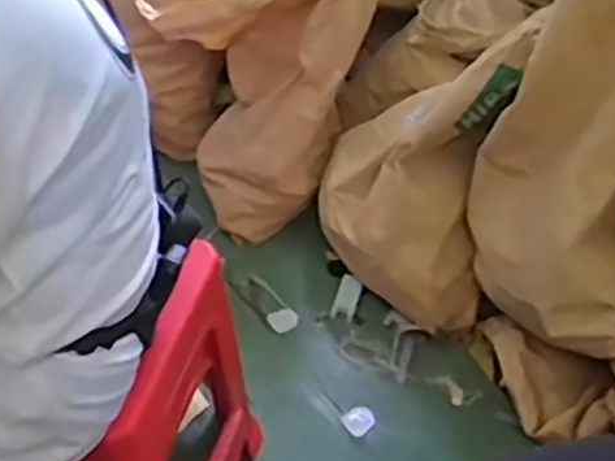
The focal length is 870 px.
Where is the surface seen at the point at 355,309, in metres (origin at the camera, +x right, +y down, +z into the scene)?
(0.086, 0.143, 1.595)

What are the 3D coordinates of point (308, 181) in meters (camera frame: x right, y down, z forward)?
(0.002, -0.091, 1.615)

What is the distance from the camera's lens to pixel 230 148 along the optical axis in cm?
162.4

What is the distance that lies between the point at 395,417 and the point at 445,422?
0.083 m

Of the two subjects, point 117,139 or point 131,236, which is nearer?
point 117,139

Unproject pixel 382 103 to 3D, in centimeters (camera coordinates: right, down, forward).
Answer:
(14.9, -25.3, 173.6)

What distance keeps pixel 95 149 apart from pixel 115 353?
235 mm

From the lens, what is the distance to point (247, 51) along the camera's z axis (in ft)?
5.406

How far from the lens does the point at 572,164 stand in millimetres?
1276

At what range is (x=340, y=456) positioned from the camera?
56.46 inches

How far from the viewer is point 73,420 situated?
77.0 cm

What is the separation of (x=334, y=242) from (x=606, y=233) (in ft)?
1.652

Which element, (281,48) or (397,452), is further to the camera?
(281,48)

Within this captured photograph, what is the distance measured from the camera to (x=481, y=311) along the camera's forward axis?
5.094 ft

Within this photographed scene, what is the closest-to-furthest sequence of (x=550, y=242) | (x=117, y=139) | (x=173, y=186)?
(x=117, y=139)
(x=173, y=186)
(x=550, y=242)

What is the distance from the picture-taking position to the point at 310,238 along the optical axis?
167.5 cm

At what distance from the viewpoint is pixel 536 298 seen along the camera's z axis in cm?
133.5

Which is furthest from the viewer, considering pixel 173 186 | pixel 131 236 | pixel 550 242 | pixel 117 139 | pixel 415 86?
pixel 415 86

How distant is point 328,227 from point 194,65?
40.2cm

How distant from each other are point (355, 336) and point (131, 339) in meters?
0.781

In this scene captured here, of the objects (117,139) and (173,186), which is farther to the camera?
(173,186)

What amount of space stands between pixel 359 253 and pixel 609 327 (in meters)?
0.426

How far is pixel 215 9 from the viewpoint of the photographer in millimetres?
1441
